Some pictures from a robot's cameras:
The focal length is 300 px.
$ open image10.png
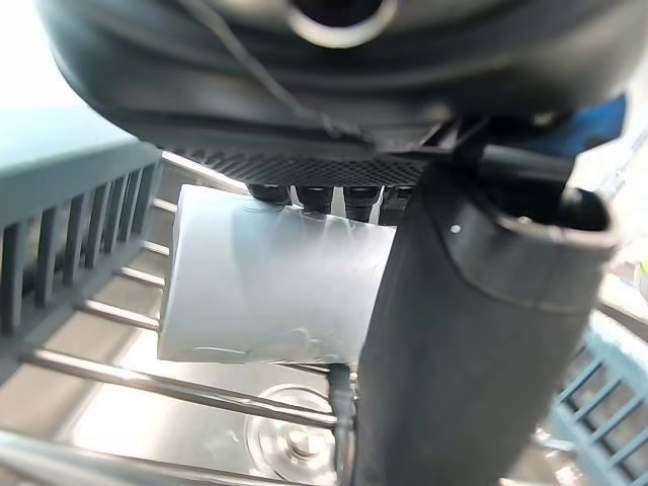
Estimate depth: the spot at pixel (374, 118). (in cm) 4.5
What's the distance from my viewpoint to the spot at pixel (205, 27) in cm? 3.5
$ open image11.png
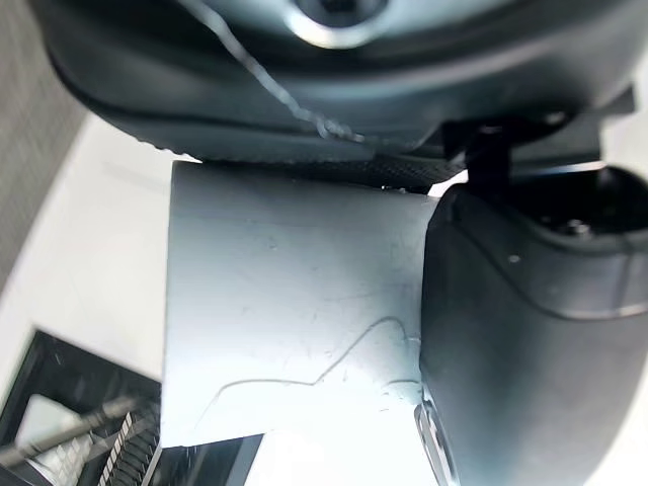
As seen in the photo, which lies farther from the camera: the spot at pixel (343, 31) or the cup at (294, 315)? cup at (294, 315)
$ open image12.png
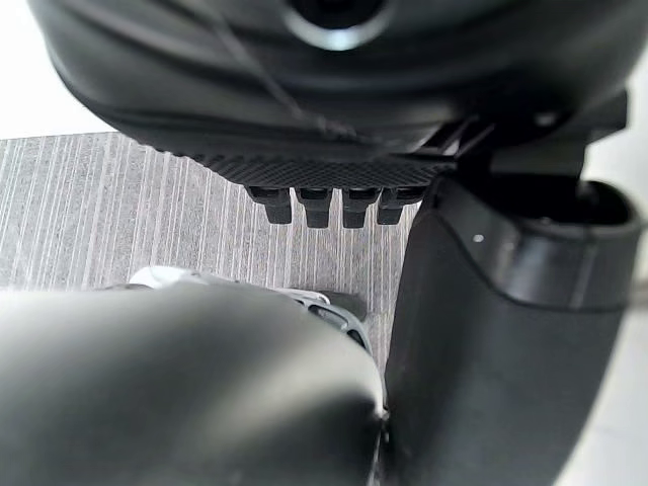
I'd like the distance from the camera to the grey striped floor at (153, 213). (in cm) 63.9
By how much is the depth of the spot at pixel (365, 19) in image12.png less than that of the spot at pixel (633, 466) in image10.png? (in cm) 14.6
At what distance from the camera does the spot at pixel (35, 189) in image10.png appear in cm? 8.8
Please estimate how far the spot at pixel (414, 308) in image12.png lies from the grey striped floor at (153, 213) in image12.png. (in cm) 71.5
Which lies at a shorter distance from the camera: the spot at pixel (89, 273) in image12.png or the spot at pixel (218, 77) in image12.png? spot at pixel (218, 77) in image12.png
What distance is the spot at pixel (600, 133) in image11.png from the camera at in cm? 4.9
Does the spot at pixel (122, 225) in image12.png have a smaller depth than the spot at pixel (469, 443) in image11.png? no
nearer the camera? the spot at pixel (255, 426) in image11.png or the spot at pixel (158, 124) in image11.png spot at pixel (158, 124) in image11.png
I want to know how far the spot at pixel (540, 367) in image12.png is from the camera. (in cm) 4.9
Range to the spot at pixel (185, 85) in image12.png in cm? 4.8
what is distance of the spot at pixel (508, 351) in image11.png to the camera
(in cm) 5.2
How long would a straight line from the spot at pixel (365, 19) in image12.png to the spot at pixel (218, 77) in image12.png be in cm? 2.4
